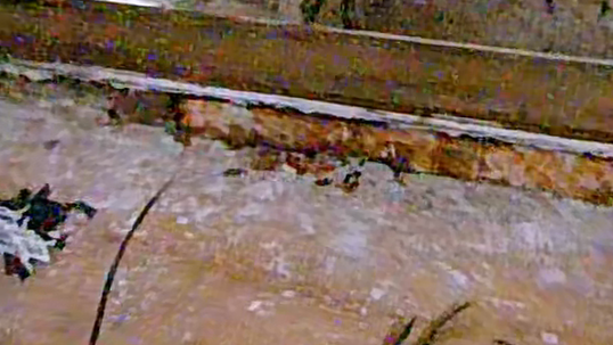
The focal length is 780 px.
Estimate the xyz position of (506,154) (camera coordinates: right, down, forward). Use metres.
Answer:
(0.157, -0.014, 0.610)

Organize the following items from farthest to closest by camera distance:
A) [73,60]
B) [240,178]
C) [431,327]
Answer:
[73,60] → [240,178] → [431,327]

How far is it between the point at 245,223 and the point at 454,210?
6.50 inches

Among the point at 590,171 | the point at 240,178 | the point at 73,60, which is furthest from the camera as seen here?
the point at 73,60

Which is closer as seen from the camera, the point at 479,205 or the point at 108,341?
the point at 108,341

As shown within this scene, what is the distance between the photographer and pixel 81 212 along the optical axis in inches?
24.28

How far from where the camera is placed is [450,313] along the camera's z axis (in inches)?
21.04

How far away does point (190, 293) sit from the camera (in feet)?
1.84

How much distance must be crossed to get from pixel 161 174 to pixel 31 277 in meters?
0.14

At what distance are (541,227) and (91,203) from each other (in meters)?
0.36

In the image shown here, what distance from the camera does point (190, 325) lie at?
1.769 feet

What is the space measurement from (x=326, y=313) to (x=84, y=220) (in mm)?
207

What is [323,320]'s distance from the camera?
537 mm

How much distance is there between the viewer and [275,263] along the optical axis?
1.908ft

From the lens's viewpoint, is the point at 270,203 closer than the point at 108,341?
No

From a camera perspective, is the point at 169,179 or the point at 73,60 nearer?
the point at 169,179

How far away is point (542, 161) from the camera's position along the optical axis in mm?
604

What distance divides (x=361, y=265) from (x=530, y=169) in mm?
156

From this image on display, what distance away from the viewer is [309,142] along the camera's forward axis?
0.66 m

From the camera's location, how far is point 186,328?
1.761ft

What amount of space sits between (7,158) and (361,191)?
0.31 metres

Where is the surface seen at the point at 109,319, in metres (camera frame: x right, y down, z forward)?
(-0.135, 0.101, 0.540)

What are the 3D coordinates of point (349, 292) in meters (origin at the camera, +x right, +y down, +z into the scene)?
(0.031, 0.085, 0.556)
